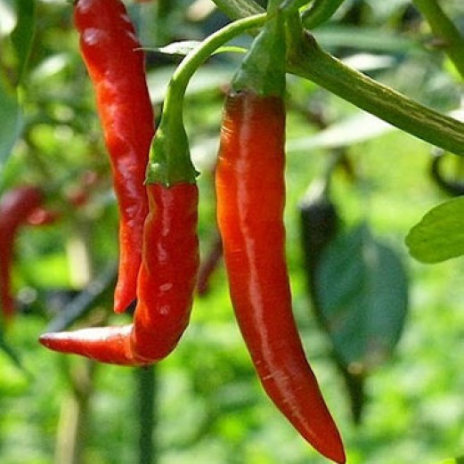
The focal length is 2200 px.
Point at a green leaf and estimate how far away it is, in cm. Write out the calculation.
Position in the image: (362, 297)
Edges: (355, 228), (368, 369)
Span in pixels = √((368 − 355)² + (369 − 228)²) = 142 px
Actual span ≈ 5.2 cm
Depth = focal length × actual span / span in pixels = 2200 × 5.2 / 142 = 80.6 cm
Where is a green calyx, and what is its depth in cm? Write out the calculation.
Position in the image: (264, 61)
Edges: (255, 92), (280, 13)
Span in pixels = √((280 − 255)² + (92 − 13)²) = 83 px
Actual span ≈ 1.8 cm
Depth = focal length × actual span / span in pixels = 2200 × 1.8 / 83 = 47.7 cm
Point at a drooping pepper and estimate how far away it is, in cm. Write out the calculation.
Position in the image: (265, 238)
Edges: (265, 28), (315, 448)
Span in pixels = √((315 − 265)² + (448 − 28)²) = 423 px
Actual span ≈ 9.4 cm
Depth = focal length × actual span / span in pixels = 2200 × 9.4 / 423 = 48.9 cm
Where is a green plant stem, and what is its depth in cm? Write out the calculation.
Position in the image: (172, 120)
Edges: (152, 183), (240, 19)
Span in pixels = √((240 − 152)² + (183 − 19)²) = 186 px
Actual span ≈ 4.2 cm
Depth = focal length × actual span / span in pixels = 2200 × 4.2 / 186 = 49.7 cm
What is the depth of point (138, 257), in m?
0.526
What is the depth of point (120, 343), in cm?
51.9
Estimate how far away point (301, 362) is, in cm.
49.3
